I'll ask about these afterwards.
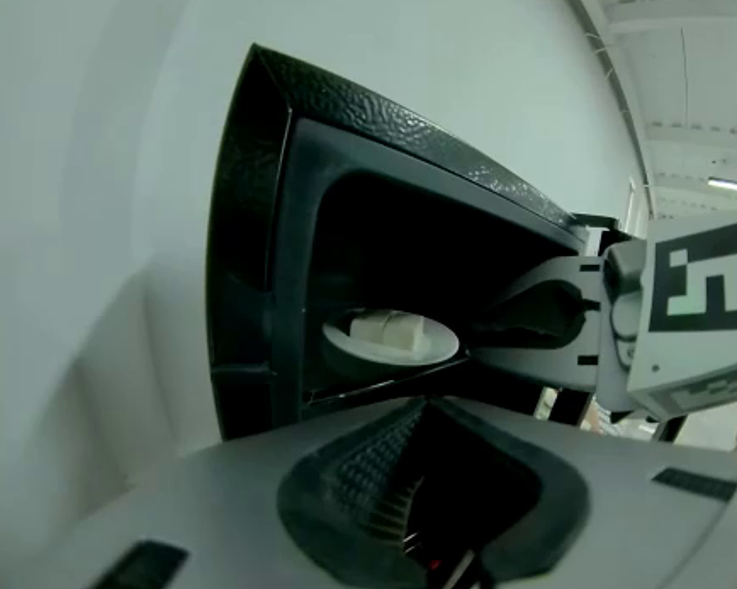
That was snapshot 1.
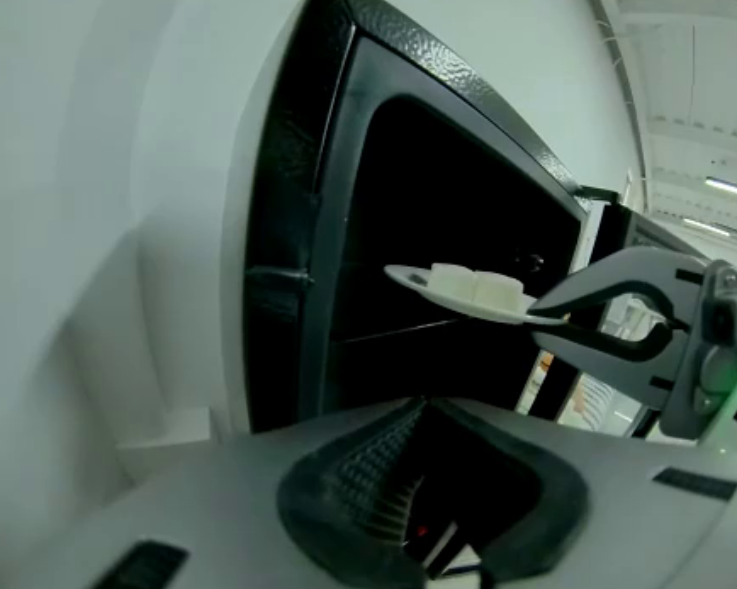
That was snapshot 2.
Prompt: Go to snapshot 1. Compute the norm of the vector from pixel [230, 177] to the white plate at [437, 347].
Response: 9.4 inches

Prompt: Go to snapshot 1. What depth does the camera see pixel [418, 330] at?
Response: 10.2 inches

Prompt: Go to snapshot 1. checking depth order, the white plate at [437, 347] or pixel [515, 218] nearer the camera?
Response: Pixel [515, 218]

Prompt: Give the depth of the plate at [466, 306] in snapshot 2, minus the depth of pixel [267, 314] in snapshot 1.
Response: 2.3 inches

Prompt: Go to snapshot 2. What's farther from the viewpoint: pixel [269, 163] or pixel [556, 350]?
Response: Pixel [556, 350]

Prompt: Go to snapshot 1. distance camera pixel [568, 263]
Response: 5.9 inches

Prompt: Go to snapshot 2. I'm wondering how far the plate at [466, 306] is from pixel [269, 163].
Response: 5.0 inches

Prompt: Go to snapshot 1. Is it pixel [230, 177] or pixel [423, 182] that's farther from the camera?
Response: Pixel [423, 182]

